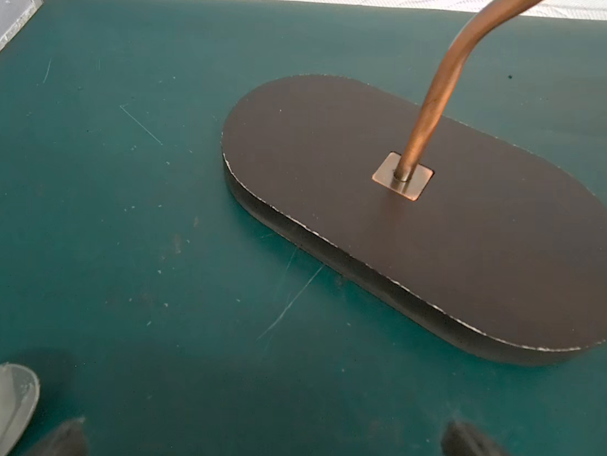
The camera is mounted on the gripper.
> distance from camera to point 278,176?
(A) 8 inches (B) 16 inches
A
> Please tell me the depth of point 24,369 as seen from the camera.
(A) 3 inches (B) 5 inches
B
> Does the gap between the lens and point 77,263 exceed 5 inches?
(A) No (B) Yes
B
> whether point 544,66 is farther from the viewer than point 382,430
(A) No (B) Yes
B
